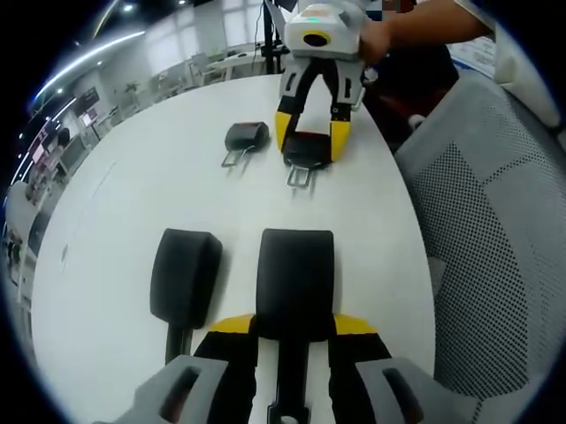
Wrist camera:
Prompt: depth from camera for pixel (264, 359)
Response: 108 mm.

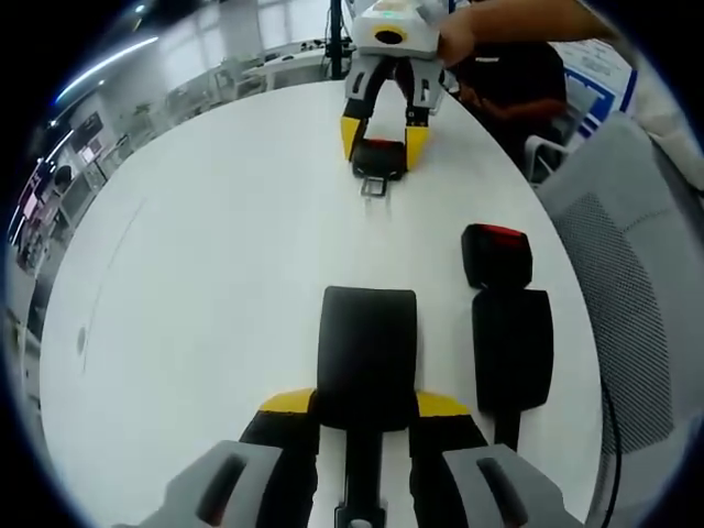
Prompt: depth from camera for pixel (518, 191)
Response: 211 mm.

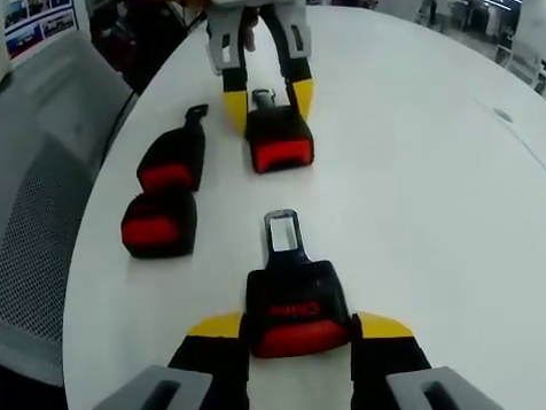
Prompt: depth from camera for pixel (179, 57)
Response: 497 mm.

